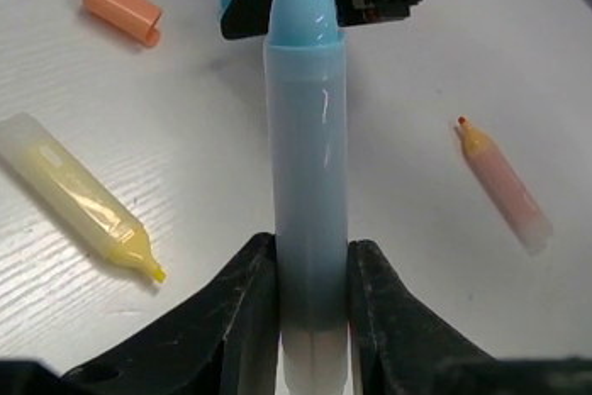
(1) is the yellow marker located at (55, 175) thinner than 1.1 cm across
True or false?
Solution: False
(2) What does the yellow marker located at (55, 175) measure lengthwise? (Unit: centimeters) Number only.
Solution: 10.3
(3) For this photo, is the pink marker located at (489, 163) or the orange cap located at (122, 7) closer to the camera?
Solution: orange cap
